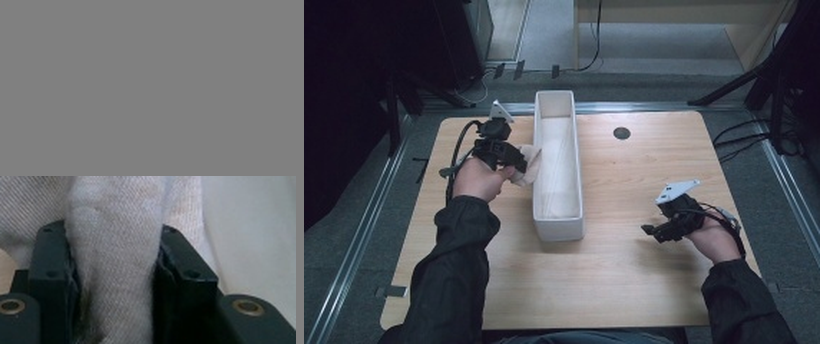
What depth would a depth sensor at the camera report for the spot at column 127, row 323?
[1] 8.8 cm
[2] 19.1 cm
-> [1] 8.8 cm
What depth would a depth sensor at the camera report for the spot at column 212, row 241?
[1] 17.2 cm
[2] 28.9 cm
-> [2] 28.9 cm
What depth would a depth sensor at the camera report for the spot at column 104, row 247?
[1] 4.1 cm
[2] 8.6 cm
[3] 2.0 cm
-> [2] 8.6 cm
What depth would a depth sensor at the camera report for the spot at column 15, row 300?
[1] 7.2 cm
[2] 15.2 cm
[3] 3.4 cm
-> [1] 7.2 cm
